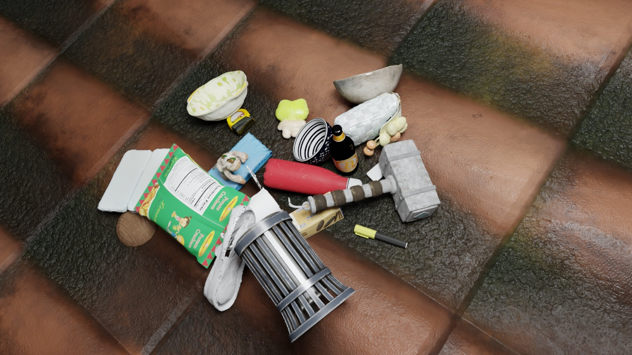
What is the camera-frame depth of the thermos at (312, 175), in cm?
110.6
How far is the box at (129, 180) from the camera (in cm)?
122.1
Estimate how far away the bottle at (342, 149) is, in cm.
106.5
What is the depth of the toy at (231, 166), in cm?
111.3
